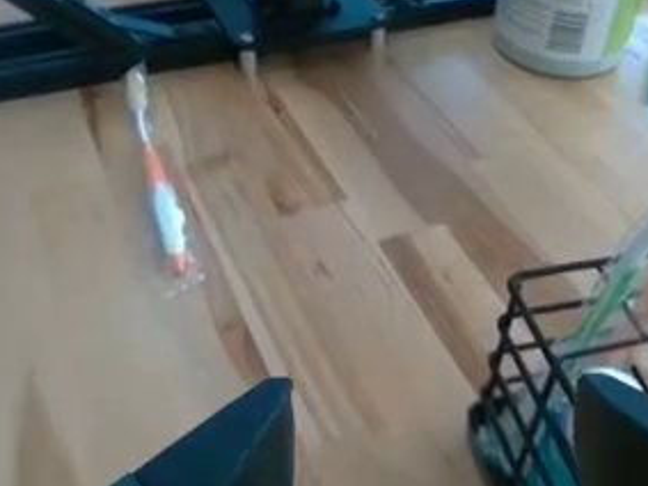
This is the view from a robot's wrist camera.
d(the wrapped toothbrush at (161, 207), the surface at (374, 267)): 13.0 cm
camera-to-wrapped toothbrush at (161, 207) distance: 44.1 cm
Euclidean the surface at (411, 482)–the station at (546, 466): 7.5 cm
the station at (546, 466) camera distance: 25.9 cm
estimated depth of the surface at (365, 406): 34.5 cm
